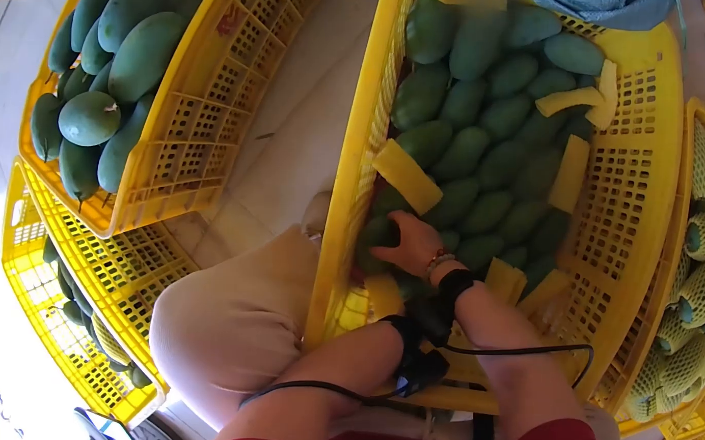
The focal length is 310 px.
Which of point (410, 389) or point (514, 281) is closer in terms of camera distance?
point (410, 389)

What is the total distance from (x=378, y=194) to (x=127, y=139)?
41.5cm

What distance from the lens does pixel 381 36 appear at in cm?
25.5

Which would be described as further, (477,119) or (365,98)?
(477,119)

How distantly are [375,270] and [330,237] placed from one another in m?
0.30

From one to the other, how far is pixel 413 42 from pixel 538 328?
542 millimetres

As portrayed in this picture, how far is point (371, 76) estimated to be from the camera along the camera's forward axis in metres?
0.26

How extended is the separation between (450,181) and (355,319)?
0.27 m

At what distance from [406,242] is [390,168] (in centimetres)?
10.9

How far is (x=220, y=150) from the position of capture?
1.785 feet

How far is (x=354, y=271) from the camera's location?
586mm

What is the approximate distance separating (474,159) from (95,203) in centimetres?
61.5

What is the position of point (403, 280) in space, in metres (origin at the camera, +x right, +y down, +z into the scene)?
(0.089, 0.105, 0.536)

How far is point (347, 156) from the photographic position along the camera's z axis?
0.909 ft

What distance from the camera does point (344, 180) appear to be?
282 millimetres

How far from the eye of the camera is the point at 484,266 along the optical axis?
524mm

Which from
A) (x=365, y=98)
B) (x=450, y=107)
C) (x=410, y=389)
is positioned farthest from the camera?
(x=450, y=107)

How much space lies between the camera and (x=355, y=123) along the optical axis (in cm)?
27.1

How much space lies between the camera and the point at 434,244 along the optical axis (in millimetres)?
441

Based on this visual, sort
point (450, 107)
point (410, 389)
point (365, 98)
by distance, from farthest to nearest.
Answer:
point (450, 107), point (410, 389), point (365, 98)

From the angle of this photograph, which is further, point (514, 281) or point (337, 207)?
point (514, 281)

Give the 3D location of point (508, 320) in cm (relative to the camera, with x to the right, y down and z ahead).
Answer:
(15.3, 9.7, 26.7)

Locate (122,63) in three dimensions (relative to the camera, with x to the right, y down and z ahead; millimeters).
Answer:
(-282, -200, 273)
